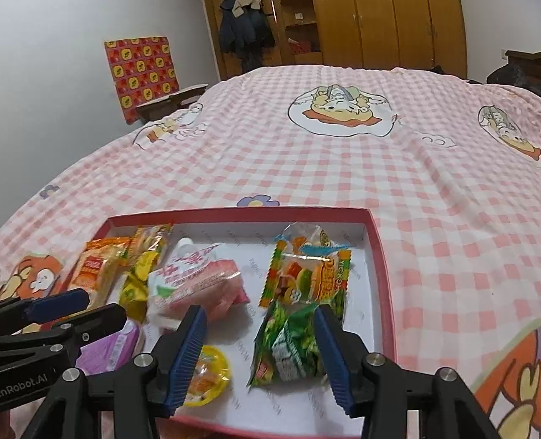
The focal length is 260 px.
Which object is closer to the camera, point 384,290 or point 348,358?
point 348,358

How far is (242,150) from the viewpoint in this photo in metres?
0.447

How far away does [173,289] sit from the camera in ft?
0.548

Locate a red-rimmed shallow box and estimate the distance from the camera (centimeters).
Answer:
[382,273], 16.2 centimeters

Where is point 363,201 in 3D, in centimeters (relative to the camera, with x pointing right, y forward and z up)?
(10.7, 28.3, 2.2)

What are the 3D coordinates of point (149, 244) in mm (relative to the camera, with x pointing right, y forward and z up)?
(-114, 224, -22)

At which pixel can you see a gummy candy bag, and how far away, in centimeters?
[310, 273], 16.8 centimeters

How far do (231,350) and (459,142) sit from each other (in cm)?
56.9

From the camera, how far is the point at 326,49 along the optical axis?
2254mm

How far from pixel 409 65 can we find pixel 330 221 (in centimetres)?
283.9

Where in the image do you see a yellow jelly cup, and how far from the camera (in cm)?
(205, 374), 13.3 cm

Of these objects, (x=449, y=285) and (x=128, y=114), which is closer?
(x=449, y=285)

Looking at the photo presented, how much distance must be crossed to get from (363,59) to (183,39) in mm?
2008

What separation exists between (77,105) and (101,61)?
43.7 centimetres

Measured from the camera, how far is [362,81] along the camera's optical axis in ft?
2.311

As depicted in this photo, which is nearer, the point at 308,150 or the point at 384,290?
the point at 384,290

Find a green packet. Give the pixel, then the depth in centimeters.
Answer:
(290,347), 13.1 centimeters

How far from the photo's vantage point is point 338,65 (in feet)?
7.616

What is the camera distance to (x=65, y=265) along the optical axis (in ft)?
0.824

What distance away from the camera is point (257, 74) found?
85.3 cm

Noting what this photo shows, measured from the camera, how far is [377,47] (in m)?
2.054
